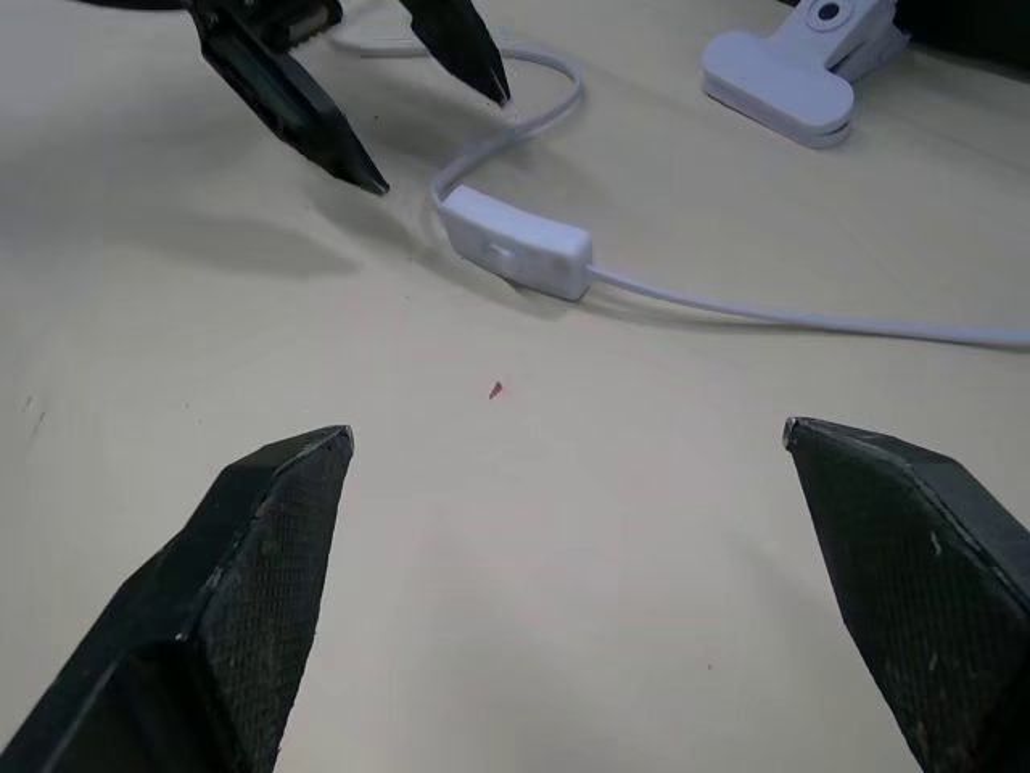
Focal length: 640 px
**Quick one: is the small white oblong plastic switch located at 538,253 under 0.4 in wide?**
no

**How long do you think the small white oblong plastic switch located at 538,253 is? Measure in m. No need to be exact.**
About 0.06 m.

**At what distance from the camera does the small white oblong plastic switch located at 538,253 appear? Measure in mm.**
The small white oblong plastic switch located at 538,253 sits about 219 mm away.

